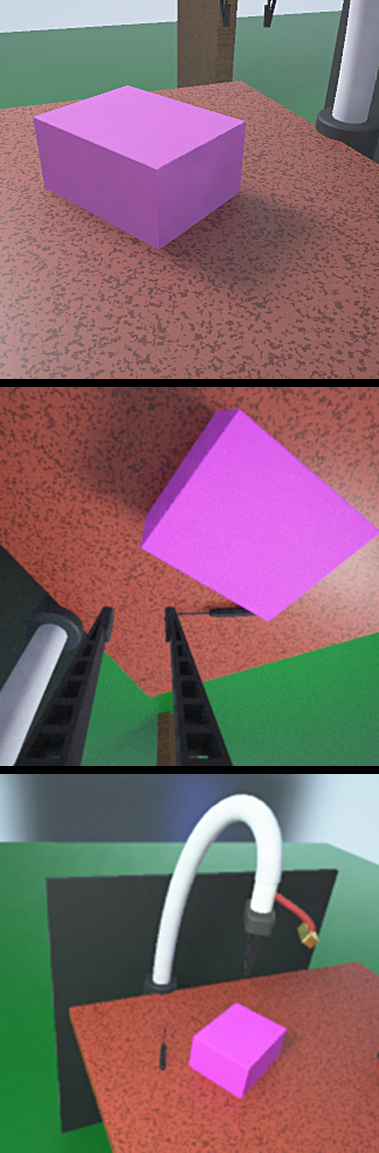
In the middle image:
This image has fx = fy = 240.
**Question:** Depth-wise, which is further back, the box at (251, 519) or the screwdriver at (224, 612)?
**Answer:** The screwdriver.

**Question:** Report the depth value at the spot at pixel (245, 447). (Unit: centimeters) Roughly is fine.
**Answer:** 18 centimeters.

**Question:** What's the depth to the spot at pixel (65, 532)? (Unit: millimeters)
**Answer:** 285 millimeters.

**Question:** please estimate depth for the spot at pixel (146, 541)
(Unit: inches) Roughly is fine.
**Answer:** 8 inches.

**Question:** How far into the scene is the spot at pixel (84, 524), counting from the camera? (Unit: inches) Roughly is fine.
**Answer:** 11 inches.

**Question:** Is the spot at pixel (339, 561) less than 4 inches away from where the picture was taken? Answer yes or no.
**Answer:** No.

